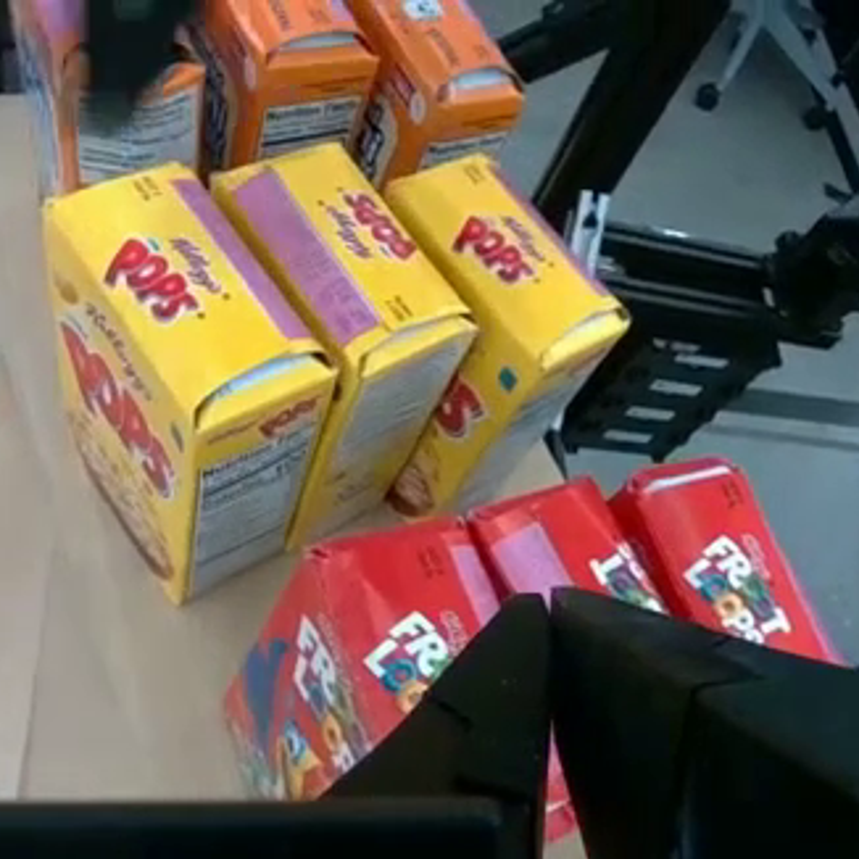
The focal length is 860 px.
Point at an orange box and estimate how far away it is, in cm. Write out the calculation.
Pixel: (443, 109)
Edges: (376, 93), (520, 88)
Size in pixels = √((520 - 376)² + (93 - 88)²) = 144 px
Physical size ≈ 4.9 cm
Depth = focal length × physical size / size in pixels = 860 × 4.9 / 144 = 29.3 cm
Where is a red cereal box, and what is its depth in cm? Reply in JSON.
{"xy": [689, 512], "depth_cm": 22.5}
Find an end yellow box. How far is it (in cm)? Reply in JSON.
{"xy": [198, 380], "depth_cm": 20.1}
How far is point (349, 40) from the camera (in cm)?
26.6
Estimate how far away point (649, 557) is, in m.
0.225
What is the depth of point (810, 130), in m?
2.570
